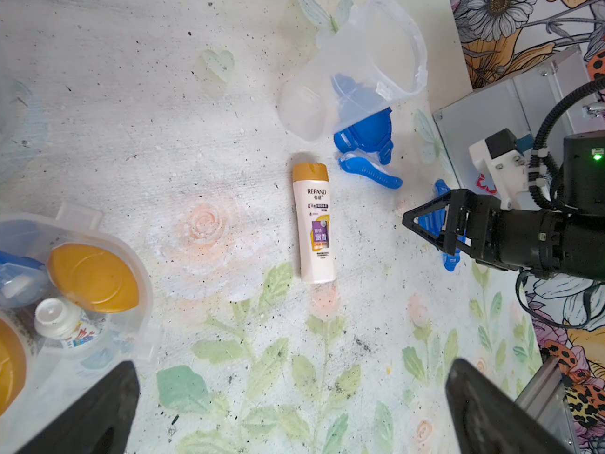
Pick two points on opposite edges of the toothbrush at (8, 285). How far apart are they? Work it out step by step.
Real size ≈ 2.2 cm
Edges: (3, 306), (16, 255)
Size in the image = √((16 - 3)² + (306 - 255)²) = 53 px
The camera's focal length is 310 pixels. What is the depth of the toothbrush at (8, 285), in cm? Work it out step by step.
Depth = focal length × real size / size in the image = 310 × 2.2 / 53 = 12.9 cm
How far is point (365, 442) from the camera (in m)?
0.345
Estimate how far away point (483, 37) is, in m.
0.634
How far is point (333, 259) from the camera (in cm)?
32.9
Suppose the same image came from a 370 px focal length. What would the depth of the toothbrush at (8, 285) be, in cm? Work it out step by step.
Depth = focal length × real size / size in the image = 370 × 2.2 / 53 = 15.4 cm
